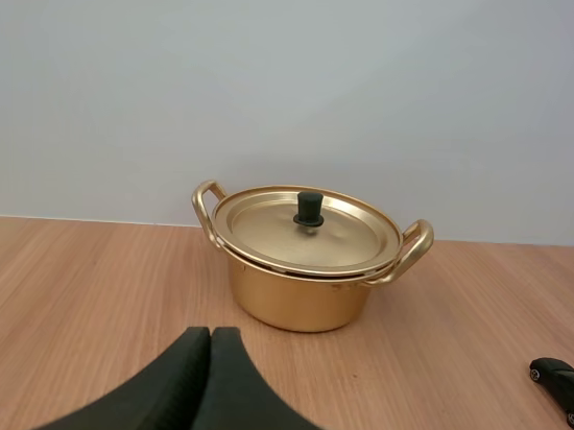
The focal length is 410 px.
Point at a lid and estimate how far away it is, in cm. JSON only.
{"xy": [296, 230], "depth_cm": 34.6}
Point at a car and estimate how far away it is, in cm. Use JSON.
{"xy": [549, 373], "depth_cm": 30.0}
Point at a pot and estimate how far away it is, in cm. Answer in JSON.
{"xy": [308, 251], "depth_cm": 32.1}
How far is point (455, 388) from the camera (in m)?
0.300
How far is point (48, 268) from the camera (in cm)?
40.1
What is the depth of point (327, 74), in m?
0.424
